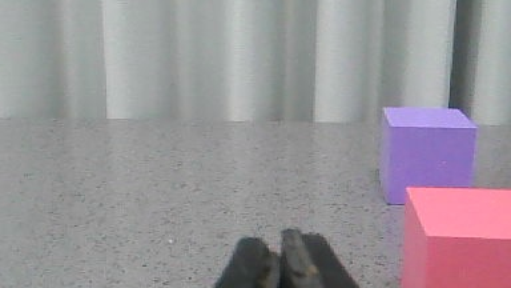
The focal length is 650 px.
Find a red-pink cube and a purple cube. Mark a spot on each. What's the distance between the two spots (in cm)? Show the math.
Red-pink cube: at (485, 254), depth ≈ 27.8 cm
Purple cube: at (426, 143), depth ≈ 46.5 cm
Gap across the image ≈ 4.7 cm
Depth gap = 46.5 - 27.8 = 18.7 cm
Straight-line distance = √(gap across the image² + depth gap²) = √(4.7² + 18.7²) = 19.3 cm
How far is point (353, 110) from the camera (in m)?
0.720
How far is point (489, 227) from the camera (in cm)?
28.7
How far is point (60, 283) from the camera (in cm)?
36.0
